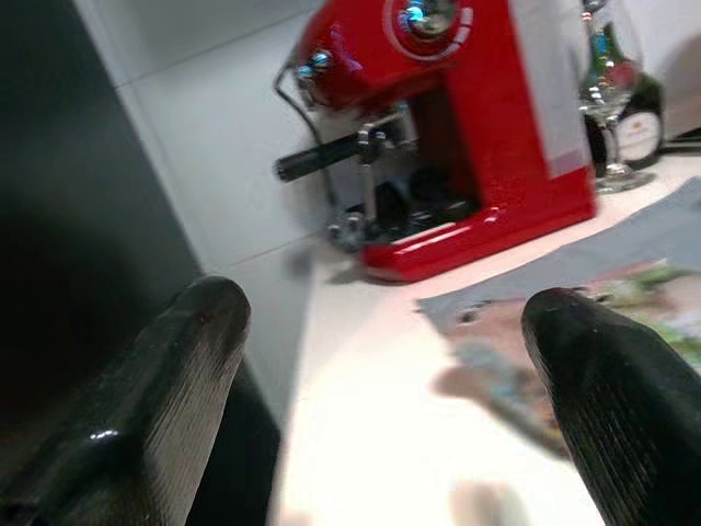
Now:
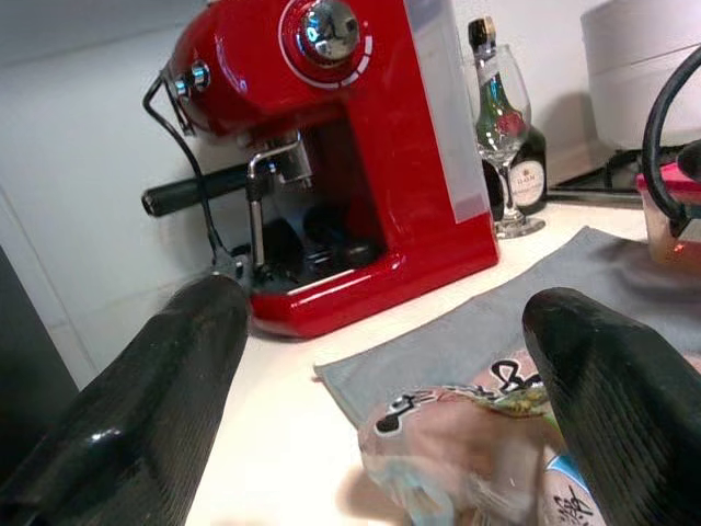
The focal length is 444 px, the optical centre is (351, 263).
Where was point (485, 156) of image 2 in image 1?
[589, 110]
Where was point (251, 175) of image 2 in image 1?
[364, 142]
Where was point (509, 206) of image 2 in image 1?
[616, 160]
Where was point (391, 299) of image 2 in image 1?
[487, 249]
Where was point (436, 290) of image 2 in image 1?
[531, 242]
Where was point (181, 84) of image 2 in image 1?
[306, 69]
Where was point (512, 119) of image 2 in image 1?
[621, 71]
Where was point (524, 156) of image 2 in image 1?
[635, 108]
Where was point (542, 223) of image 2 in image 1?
[653, 176]
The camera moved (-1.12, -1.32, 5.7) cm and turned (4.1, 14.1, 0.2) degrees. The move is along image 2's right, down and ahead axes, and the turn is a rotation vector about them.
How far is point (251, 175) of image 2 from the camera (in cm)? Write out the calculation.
Match in image 1: (364, 142)
Lens distortion: small
Corrected for the turn = (364, 142) rotated by (-4.1, -14.1, -0.2) degrees = (253, 173)
Disparity in x = 253 - 251 = 2 px, too small to triangulate
Estimated depth ≈ 35.4 cm
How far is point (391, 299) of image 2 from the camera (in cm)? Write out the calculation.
Match in image 1: (487, 249)
Lens distortion: small
Corrected for the turn = (487, 249) rotated by (-4.1, -14.1, -0.2) degrees = (374, 281)
Disparity in y = 281 - 299 = -18 px
Pixels from centre = 281 - 263 = 18 px
Depth = (focal length · move down - pixels from centre · move ahead) / disparity = (444 · (-1.32) - 18 · 5.7) / (-18) = (-586.08 - 102.6) / (-18) = -688.68 / (-18) = 38.3 cm
